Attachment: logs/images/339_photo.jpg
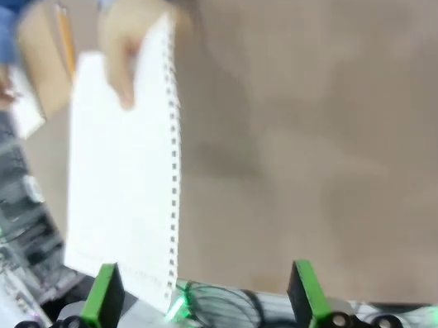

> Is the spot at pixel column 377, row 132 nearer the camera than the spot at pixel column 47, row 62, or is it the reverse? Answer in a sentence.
The spot at pixel column 377, row 132 is closer.
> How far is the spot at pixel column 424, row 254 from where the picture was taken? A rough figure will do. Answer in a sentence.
I'd estimate 29 cm.
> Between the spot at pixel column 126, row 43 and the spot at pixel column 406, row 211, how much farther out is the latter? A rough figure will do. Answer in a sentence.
It's 6 cm deeper.
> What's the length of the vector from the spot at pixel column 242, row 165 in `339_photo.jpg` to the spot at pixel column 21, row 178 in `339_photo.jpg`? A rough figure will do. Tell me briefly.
approx 224 cm
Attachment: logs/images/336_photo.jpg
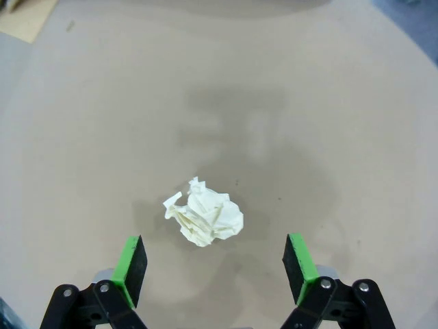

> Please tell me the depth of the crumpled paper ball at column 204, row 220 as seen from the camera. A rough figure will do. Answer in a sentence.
The camera is 18 cm from the crumpled paper ball at column 204, row 220.
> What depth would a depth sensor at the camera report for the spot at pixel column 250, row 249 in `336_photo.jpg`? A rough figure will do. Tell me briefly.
Maybe 21 cm.
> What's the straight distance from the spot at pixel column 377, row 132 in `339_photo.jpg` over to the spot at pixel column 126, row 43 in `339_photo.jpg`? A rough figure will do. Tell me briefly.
25 cm
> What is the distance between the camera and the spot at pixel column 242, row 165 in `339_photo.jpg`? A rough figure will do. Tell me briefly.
37 cm from the camera.
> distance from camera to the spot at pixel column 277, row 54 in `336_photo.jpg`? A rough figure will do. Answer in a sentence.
The depth is 19 cm.
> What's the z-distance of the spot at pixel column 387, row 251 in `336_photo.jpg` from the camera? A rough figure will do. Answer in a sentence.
Its depth is about 20 cm.
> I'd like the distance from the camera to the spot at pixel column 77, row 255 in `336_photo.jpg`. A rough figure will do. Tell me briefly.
Estimated at 22 cm.
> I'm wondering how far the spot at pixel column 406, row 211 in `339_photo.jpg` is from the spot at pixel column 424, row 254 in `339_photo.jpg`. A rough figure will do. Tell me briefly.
Looks like 7 cm.
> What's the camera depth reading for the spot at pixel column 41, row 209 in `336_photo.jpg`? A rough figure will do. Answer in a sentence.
I'd estimate 22 cm.
